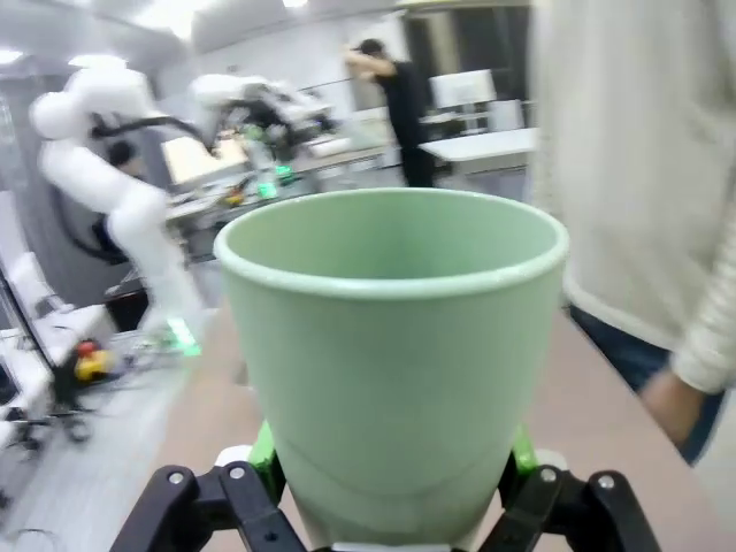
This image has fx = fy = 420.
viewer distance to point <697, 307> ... 372 mm
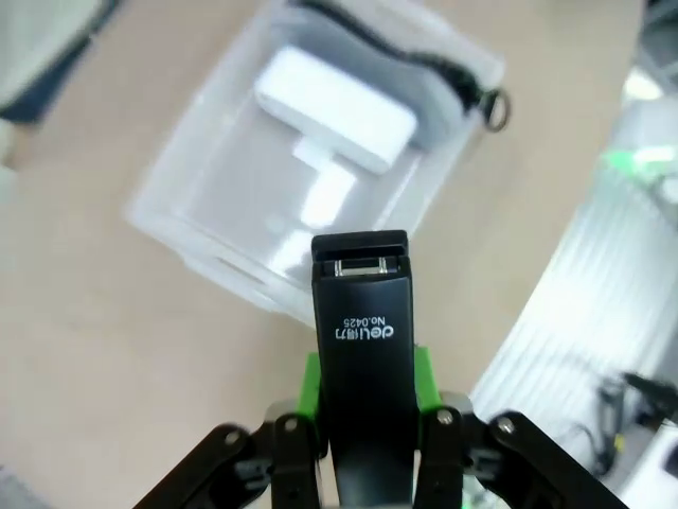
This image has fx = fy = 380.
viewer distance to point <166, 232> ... 289 mm
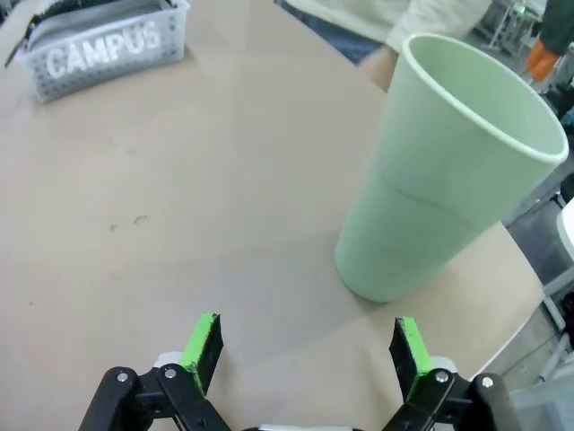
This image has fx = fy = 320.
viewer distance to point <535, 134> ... 121 mm
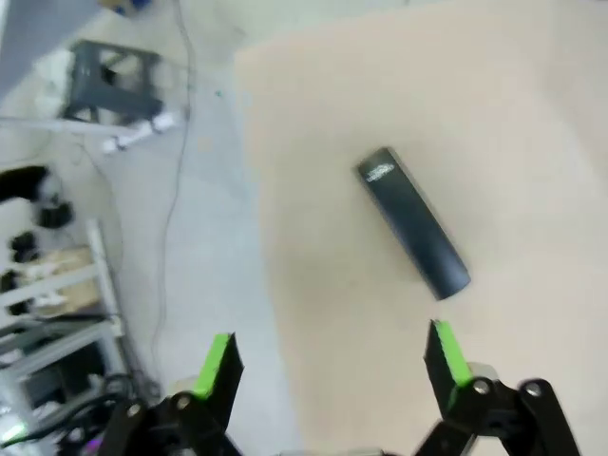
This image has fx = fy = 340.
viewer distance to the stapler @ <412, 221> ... 221 mm
